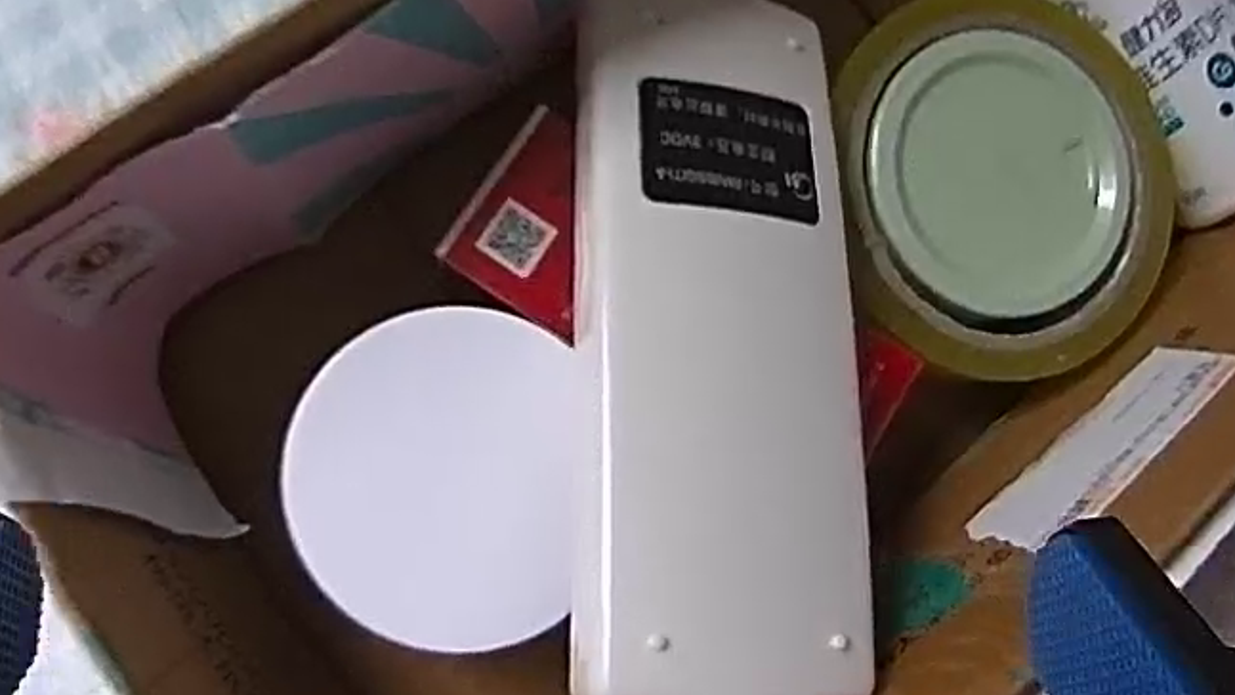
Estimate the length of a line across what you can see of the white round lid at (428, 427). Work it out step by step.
Actual size: about 6.8 cm
Endpoints: (423, 651), (432, 307)
Apparent size = sqrt((432 - 423)^2 + (651 - 307)^2) = 344 px
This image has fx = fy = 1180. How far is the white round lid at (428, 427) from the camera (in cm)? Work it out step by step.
Distance from the camera = focal length * actual size / apparent size = 1180 * 6.8 / 344 = 23.3 cm
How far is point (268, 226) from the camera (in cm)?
25.9
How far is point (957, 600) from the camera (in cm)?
21.6
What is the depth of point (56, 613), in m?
0.27
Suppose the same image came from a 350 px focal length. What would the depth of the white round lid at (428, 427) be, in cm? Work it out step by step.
Distance from the camera = focal length * actual size / apparent size = 350 * 6.8 / 344 = 6.9 cm
